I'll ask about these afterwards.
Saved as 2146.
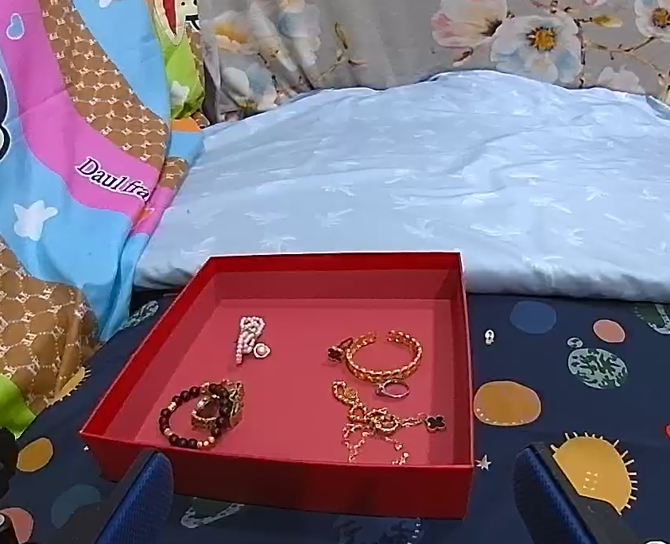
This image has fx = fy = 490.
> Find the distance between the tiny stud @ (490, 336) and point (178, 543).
28.9 cm.
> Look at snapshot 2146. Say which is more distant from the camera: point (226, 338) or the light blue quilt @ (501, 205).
The light blue quilt @ (501, 205).
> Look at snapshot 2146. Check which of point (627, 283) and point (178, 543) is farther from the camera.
Point (627, 283).
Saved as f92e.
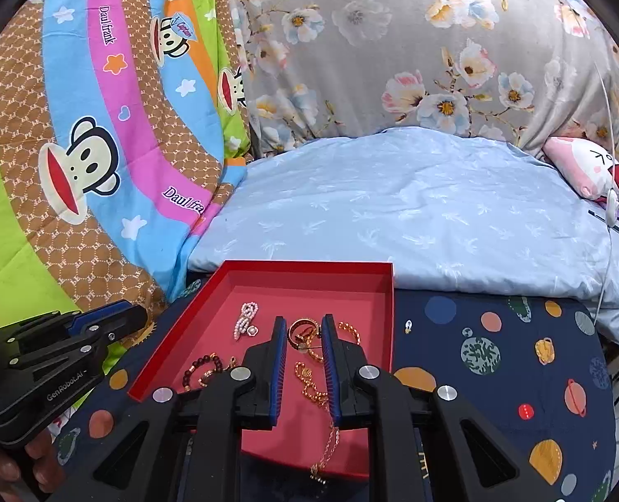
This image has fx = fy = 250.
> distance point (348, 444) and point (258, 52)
119.7 cm.
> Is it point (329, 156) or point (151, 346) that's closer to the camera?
Point (151, 346).
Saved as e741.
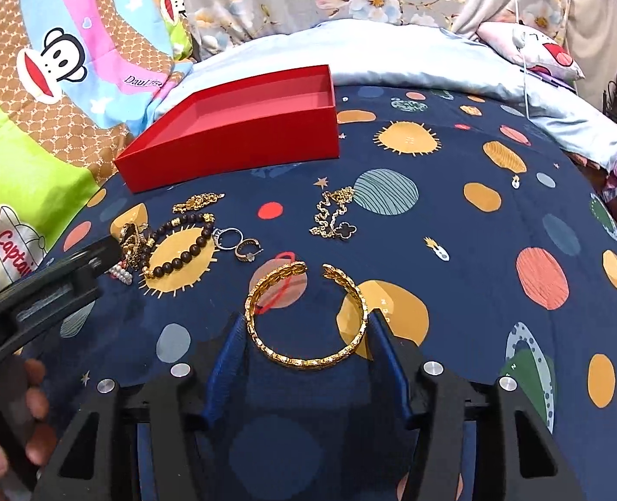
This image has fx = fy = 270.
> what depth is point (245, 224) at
19.5 cm.
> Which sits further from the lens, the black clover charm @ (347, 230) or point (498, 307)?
The black clover charm @ (347, 230).
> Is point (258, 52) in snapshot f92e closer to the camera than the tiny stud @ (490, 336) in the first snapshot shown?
No.
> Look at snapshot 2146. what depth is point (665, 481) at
24.0 cm.
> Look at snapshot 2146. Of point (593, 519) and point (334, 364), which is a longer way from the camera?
Point (334, 364).
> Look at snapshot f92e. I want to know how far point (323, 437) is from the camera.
18.2 cm.
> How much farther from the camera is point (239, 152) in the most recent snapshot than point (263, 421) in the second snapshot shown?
16.8 cm.
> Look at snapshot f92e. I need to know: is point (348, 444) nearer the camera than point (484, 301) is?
Yes.
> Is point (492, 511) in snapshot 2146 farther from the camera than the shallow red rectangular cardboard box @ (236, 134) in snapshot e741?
Yes.
